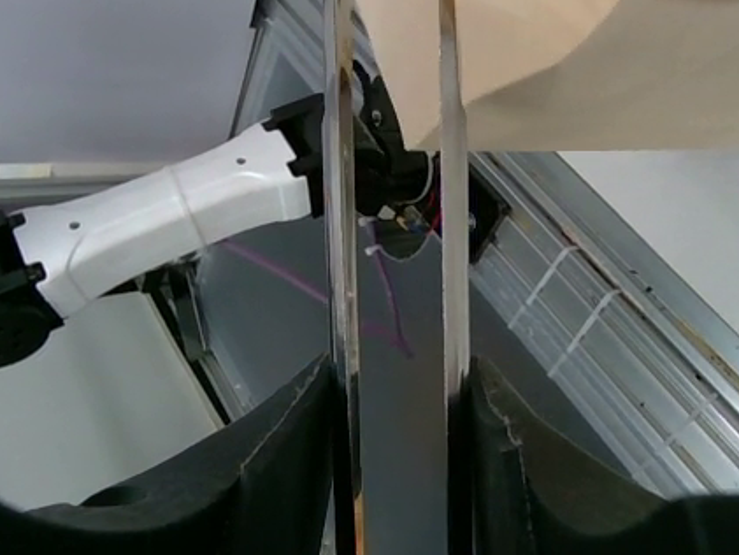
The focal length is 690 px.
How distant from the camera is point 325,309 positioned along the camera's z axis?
0.79 metres

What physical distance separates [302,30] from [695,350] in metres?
0.53

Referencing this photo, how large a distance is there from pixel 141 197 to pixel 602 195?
1.068 ft

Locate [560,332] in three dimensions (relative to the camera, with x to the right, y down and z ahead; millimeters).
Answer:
(152, 44, 534)

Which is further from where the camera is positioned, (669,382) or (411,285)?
(411,285)

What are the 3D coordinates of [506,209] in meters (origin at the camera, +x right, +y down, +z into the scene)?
(0.114, -0.056, 0.564)

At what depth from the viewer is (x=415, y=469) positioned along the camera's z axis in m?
0.70

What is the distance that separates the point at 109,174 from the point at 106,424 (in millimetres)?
1876

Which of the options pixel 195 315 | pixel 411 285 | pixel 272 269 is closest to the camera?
pixel 411 285

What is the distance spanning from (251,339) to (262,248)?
13.5cm

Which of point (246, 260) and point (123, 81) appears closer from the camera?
point (123, 81)

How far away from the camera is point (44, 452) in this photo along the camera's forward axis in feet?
7.88

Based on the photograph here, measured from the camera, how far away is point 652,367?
475mm

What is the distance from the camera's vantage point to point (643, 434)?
0.49m

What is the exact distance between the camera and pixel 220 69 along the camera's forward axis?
840mm

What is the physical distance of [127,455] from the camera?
8.099ft

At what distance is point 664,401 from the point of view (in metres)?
0.47

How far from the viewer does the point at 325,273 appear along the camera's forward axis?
2.560 ft

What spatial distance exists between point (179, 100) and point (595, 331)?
0.58 m

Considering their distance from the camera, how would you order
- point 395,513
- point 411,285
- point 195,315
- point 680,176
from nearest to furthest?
point 680,176 < point 411,285 < point 395,513 < point 195,315

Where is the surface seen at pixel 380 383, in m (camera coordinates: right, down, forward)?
(0.012, 0.112, 0.725)

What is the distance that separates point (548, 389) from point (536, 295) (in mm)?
77

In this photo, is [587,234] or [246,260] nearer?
[587,234]
